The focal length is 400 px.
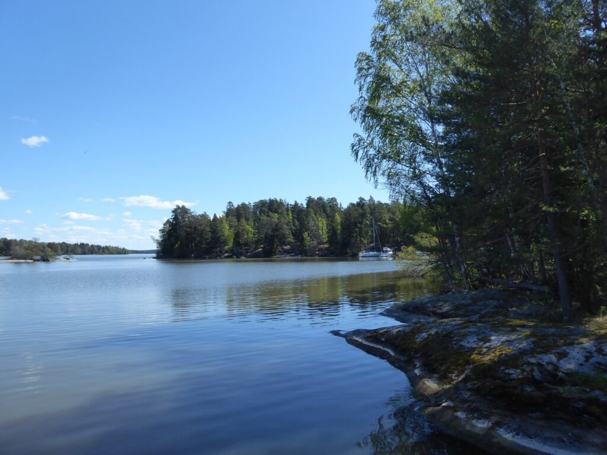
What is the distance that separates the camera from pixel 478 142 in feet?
34.3

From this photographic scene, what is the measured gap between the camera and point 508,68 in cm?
1043

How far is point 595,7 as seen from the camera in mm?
9586

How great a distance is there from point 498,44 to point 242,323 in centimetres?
1260

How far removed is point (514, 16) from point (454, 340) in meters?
8.48

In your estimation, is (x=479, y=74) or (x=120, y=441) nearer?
(x=120, y=441)

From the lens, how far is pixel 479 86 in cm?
1105

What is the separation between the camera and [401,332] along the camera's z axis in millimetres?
10734

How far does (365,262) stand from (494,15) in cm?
6530

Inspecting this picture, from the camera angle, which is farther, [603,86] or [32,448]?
[603,86]

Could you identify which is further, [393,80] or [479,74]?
[393,80]

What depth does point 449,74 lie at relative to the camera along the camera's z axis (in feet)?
56.0

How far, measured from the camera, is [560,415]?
534cm

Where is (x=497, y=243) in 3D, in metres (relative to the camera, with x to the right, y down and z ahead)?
(6.29, 0.53, 13.11)

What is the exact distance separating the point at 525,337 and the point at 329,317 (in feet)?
33.2

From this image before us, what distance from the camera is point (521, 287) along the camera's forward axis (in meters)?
15.2

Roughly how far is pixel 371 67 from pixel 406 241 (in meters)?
10.9

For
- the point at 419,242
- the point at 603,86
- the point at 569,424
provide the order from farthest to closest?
1. the point at 419,242
2. the point at 603,86
3. the point at 569,424

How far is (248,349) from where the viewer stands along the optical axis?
37.9 ft

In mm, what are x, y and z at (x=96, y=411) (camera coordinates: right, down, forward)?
(-3655, 3247, 7117)

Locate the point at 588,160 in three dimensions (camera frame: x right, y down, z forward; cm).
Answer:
(657, -153, 928)

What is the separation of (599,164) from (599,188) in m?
0.63

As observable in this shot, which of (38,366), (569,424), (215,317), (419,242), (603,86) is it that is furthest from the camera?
(419,242)
